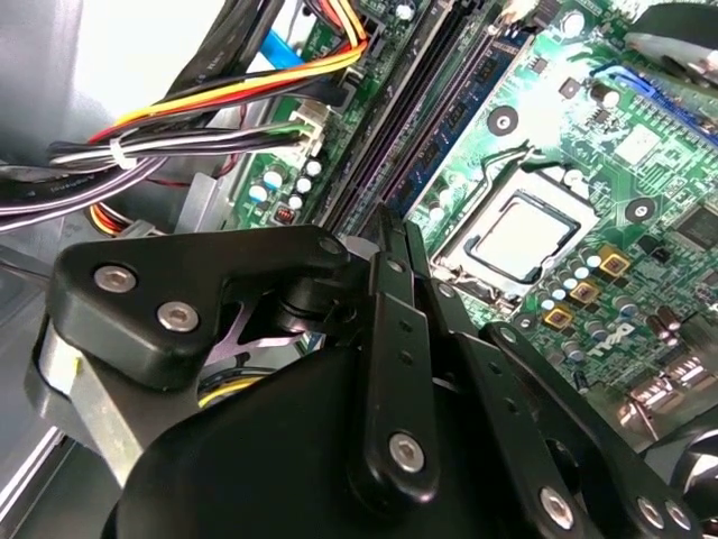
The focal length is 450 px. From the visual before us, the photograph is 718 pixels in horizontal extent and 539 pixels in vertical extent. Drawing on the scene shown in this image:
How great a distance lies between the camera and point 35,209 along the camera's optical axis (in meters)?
0.133

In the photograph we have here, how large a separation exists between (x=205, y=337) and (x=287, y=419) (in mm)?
20

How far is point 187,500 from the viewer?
2.08 inches

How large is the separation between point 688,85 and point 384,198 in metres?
0.111

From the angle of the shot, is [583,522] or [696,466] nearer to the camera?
[583,522]

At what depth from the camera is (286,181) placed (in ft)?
0.624

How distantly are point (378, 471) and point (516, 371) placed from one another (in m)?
0.066

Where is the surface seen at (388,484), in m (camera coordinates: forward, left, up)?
(0.060, -0.004, -0.030)

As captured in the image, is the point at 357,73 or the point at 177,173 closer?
the point at 357,73

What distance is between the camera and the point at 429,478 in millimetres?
64

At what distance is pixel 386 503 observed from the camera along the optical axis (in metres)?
0.061

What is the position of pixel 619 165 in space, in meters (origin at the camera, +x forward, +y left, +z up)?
(0.182, -0.109, 0.041)

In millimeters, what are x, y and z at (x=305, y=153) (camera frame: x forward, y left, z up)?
(166, 19, 42)

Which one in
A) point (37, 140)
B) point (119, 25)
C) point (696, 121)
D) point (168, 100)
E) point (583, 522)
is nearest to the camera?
point (583, 522)

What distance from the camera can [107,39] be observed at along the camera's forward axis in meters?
0.185

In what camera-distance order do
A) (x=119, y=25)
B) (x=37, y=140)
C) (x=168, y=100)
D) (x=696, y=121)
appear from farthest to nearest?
1. (x=37, y=140)
2. (x=119, y=25)
3. (x=696, y=121)
4. (x=168, y=100)

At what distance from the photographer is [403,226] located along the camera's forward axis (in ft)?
0.547

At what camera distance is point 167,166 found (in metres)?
0.212

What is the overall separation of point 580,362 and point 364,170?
6.40 inches

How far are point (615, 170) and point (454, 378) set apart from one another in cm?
13.7

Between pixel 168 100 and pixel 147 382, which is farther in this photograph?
pixel 168 100

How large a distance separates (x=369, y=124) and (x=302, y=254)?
8.2 centimetres

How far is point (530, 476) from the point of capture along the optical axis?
0.071 meters
